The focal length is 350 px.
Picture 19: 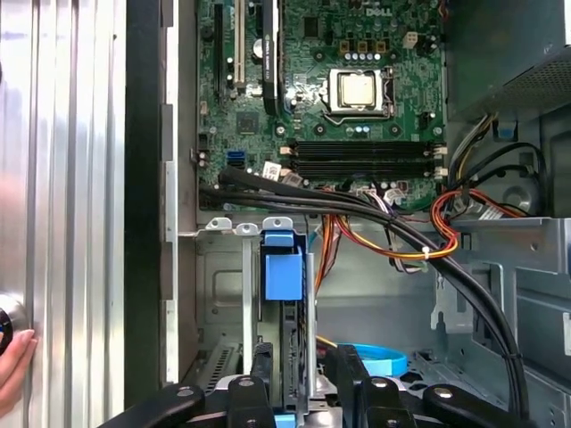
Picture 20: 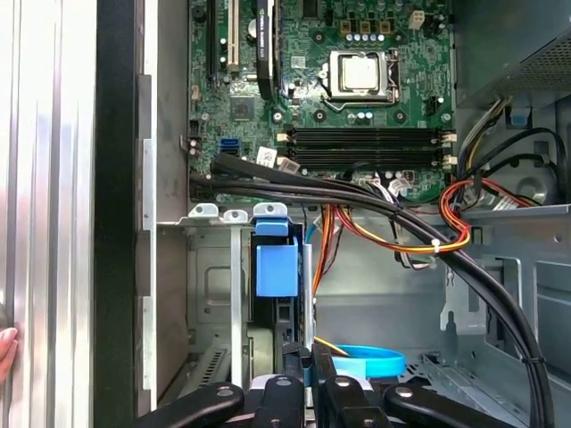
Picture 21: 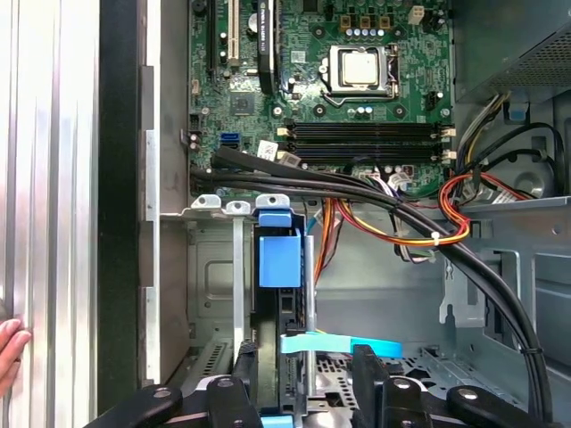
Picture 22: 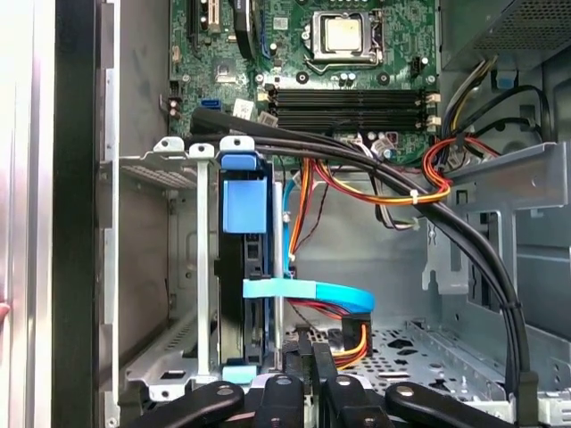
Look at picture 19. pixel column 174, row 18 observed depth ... 7.8 in
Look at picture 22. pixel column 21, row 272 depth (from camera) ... 12.9 in
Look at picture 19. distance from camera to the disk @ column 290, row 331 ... 8.2 in
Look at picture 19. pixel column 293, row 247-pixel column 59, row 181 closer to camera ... Pixel column 293, row 247
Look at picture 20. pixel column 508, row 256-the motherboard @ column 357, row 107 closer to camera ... Pixel column 508, row 256
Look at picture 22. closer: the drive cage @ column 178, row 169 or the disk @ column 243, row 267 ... The disk
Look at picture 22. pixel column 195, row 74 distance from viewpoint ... 12.5 in
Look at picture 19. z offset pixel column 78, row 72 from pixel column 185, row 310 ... 2.3 in
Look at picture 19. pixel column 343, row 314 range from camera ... 14.1 in
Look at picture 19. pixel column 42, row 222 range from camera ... 14.0 in
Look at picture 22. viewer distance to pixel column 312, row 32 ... 12.5 in
